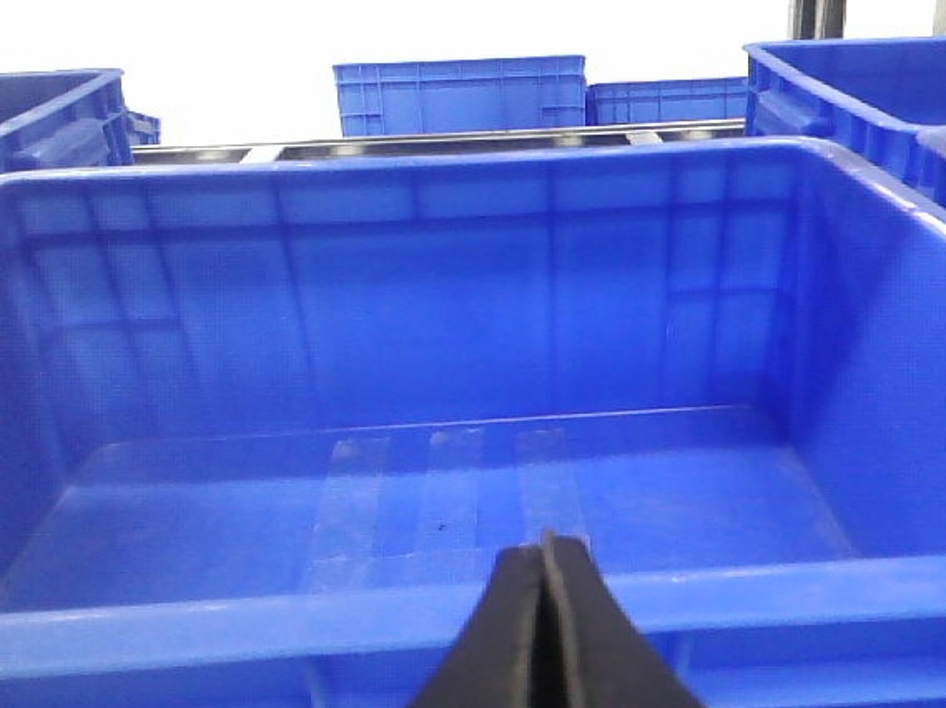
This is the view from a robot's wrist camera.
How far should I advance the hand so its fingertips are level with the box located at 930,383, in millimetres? 193 mm
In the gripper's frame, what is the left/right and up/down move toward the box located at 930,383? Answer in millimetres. Right: 152 mm, down: 40 mm
